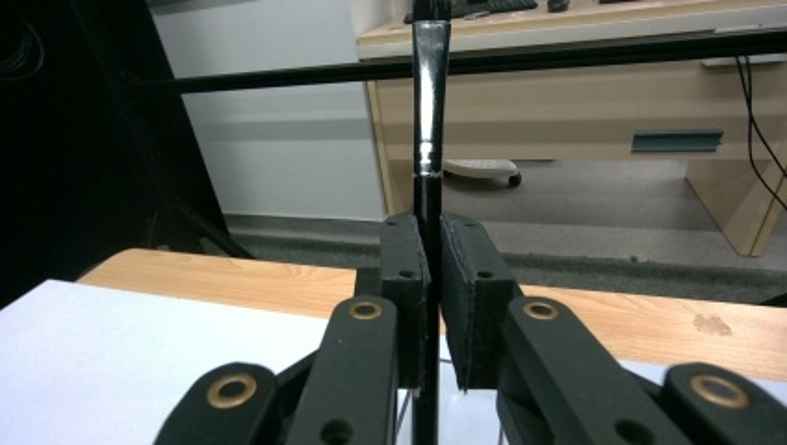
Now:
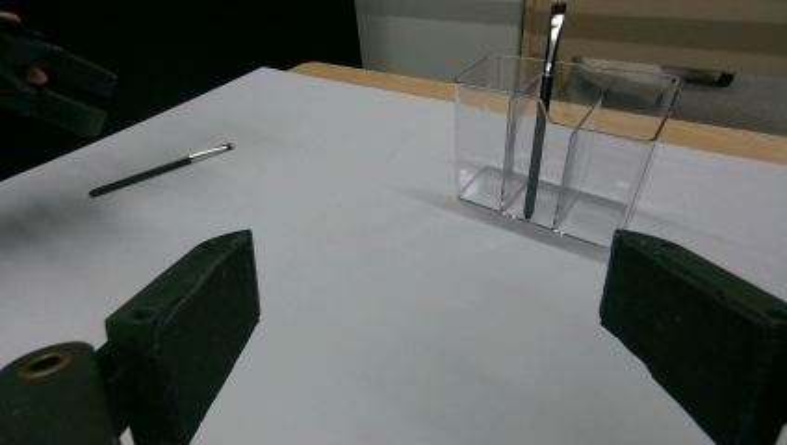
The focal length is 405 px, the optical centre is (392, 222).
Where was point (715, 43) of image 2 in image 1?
[542, 138]
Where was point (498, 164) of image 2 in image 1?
out of view
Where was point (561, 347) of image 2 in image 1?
out of view
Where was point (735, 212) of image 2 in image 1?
out of view
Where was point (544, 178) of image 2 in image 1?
out of view
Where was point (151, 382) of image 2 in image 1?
on the gripper
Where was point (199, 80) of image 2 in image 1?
out of view
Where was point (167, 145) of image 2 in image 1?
out of view
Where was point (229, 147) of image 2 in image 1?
out of view
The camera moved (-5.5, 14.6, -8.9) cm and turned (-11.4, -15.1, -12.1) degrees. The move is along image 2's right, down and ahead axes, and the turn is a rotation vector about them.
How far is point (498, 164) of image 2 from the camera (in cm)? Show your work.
Same point in image 1: out of view, so can't triangulate
Depth by eye ≈ 29.1 cm
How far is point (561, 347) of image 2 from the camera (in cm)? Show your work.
Same point in image 1: out of view, so can't triangulate
Depth by eye ≈ 22.3 cm
